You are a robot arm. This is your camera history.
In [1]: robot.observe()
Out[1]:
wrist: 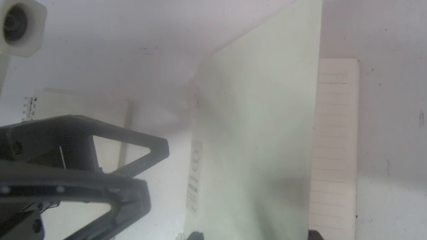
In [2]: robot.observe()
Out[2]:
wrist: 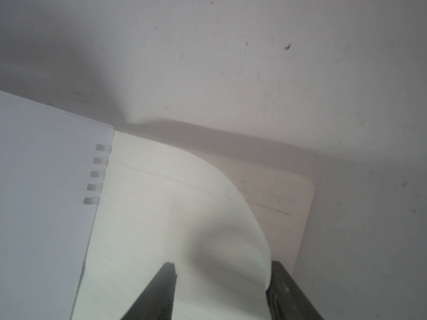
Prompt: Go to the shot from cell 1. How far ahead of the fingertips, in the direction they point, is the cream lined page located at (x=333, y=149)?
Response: 0.075m or so.

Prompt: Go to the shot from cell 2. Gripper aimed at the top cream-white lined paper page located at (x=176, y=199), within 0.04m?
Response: Yes.

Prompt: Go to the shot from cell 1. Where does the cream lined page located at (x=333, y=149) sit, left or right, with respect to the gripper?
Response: Right, no doubt.

